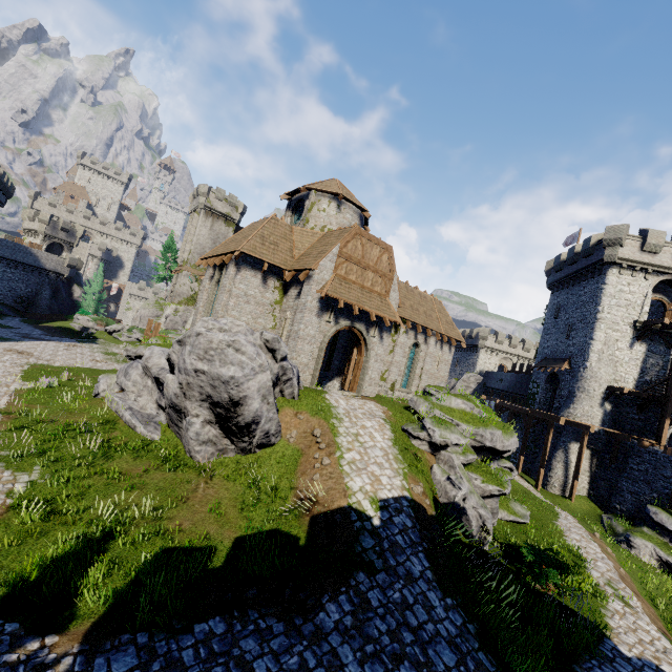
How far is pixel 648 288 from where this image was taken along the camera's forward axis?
28.4 meters

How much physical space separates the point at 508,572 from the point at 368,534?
6409 millimetres

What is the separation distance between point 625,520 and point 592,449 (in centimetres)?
590

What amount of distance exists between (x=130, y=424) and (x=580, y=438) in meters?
31.7

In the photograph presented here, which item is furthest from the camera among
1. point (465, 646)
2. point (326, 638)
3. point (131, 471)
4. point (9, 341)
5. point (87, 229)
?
point (87, 229)

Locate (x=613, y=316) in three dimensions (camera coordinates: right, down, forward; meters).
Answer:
(23.60, -1.65, 28.55)

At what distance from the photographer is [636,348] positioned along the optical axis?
2816 cm

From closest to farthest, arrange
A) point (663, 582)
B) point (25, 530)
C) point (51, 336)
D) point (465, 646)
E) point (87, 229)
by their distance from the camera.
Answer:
point (465, 646) → point (25, 530) → point (663, 582) → point (51, 336) → point (87, 229)

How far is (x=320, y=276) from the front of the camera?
17344mm

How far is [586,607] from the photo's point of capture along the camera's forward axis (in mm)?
11117

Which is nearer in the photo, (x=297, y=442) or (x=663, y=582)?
(x=297, y=442)

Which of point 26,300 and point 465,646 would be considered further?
point 26,300

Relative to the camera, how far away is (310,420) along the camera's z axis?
566 inches

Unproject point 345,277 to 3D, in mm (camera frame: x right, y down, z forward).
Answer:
(545, -3181, 18344)

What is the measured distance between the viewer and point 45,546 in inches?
318

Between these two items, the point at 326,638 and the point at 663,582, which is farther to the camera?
the point at 663,582

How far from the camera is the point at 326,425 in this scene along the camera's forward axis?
14.0 metres

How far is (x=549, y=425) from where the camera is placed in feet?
88.1

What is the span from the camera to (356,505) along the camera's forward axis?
10391mm

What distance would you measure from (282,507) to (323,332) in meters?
9.50

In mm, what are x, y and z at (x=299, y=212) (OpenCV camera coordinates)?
(-2473, -8422, 22938)

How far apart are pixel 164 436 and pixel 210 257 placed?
11.4 meters

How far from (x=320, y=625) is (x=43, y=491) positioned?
330 inches
